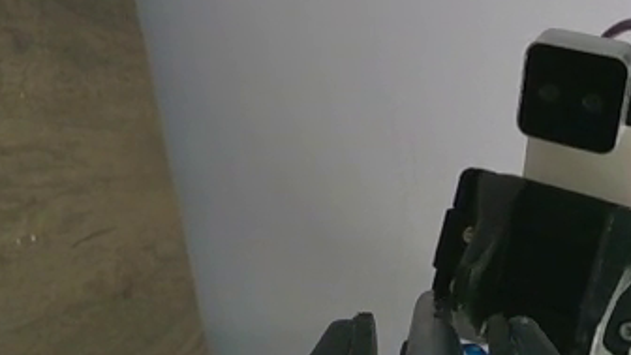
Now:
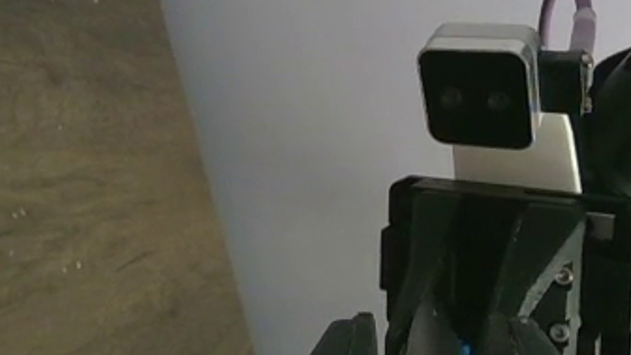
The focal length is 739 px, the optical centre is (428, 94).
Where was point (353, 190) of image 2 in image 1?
[317, 180]
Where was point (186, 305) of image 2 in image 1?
[140, 286]
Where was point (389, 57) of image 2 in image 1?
[361, 48]
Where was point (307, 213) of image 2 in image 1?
[267, 200]
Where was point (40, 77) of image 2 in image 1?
[4, 42]
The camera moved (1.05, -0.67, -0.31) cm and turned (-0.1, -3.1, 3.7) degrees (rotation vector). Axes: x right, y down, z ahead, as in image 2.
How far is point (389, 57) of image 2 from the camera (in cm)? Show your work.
Match in image 1: (361, 48)
Lens distortion: small
Without the rotation = (361, 48) rotated by (0.1, 3.1, -3.7) degrees = (398, 50)
Shift in x = 398 - 389 = 9 px, too small to triangulate
Depth ≈ 83.7 cm
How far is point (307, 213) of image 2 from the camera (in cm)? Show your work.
Match in image 1: (267, 200)
Lens distortion: small
Without the rotation = (267, 200) rotated by (0.1, 3.1, -3.7) degrees = (315, 206)
Shift in x = 315 - 307 = 8 px, too small to triangulate
Depth ≈ 83.5 cm
